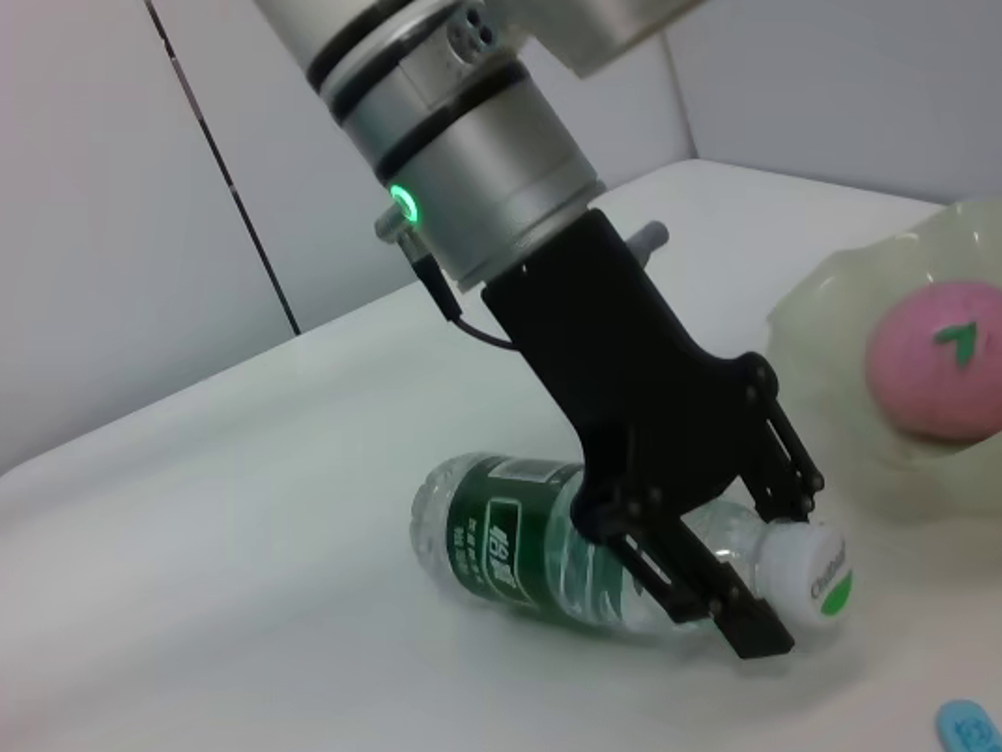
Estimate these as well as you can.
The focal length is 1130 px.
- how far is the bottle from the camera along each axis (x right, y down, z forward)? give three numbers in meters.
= [0.013, 0.047, 0.428]
